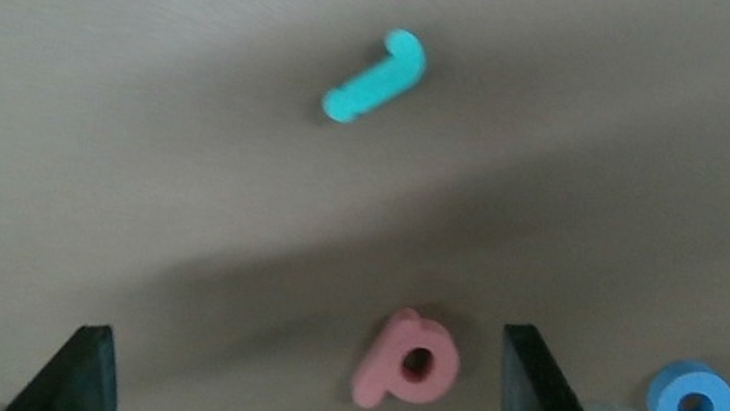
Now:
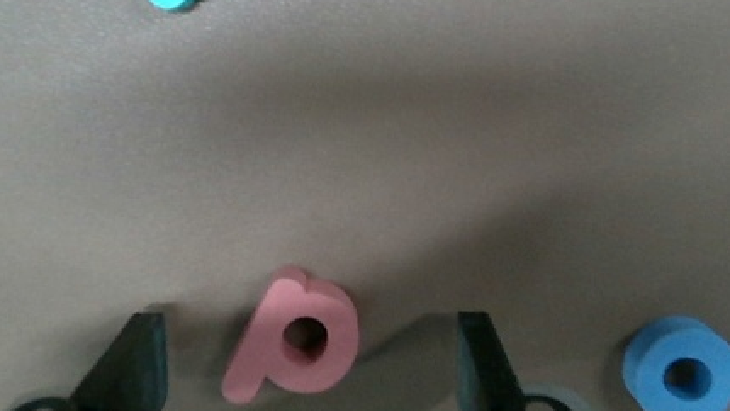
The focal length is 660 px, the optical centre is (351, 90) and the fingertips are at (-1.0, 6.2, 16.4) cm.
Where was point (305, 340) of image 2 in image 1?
[415, 364]
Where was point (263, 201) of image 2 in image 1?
[393, 259]
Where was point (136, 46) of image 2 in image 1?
[310, 143]
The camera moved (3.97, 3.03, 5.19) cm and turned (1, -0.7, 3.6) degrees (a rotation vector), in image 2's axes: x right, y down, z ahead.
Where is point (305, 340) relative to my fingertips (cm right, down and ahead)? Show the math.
In image 1: (415, 364)
Lens distortion: small
With the camera's turn undone = (415, 364) rotated by (-1, 0.7, -3.6) degrees = (441, 373)
Parallax in x = 441 - 305 = 136 px
Pixels from centre = 441 - 351 = 90 px
Depth = (focal length · move right - pixels from centre · move ahead) / parallax = (660 · 3.97 - 90 · 5.19) / 136 = (2620.2 - 467.1) / 136 = 2153.1 / 136 = 15.8 cm
Right of the camera = (x - centre x) · depth / focal length = (305 - 351) · 15.8 / 660 = -1.1 cm
Down from the camera = (y - centre y) · depth / focal length = (340 - 90) · 15.8 / 660 = 6.0 cm
Offset = (right, down, depth) - fingertips = (-1.1, 6.0, 15.8) - (-1.0, 6.2, 16.4) = (-0.1, -0.2, -0.6) cm
Between the fingers? yes
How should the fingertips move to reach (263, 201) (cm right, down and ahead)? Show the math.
In image 1: (393, 259)
Lens distortion: small
With the camera's turn undone = (393, 259) rotated by (-1, 0.7, -3.6) degrees = (412, 268)
Parallax in x = 412 - 263 = 149 px
Pixels from centre = 412 - 351 = 61 px
Depth = (focal length · move right - pixels from centre · move ahead) / parallax = (660 · 3.97 - 61 · 5.19) / 149 = (2620.2 - 316.59) / 149 = 2303.61 / 149 = 15.5 cm
Right of the camera = (x - centre x) · depth / focal length = (263 - 351) · 15.5 / 660 = -2.1 cm
Down from the camera = (y - centre y) · depth / focal length = (201 - 90) · 15.5 / 660 = 2.6 cm
Offset = (right, down, depth) - fingertips = (-2.1, 2.6, 15.5) - (-1.0, 6.2, 16.4) = (-1.1, -3.6, -0.9) cm
Between the fingers? no
